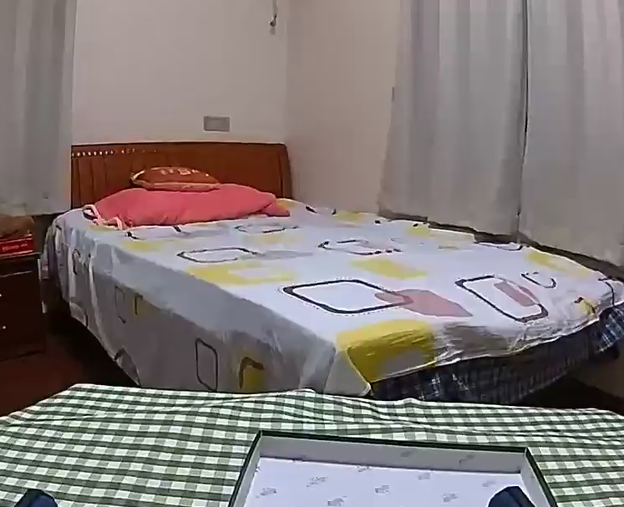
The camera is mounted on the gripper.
[INFO] the spot at (139, 86) vs the spot at (597, 98) nearer: the spot at (597, 98)
[INFO] the spot at (604, 128) distance from lens: 5.3 feet
[INFO] camera range to the spot at (365, 179): 9.1 feet
[INFO] the spot at (215, 220) z distance from camera: 7.6 feet
[INFO] camera depth of the spot at (535, 395): 4.1 feet
[INFO] measured depth of the spot at (7, 321): 6.4 feet
[INFO] the spot at (365, 179) to the spot at (7, 321) dist: 6.3 feet
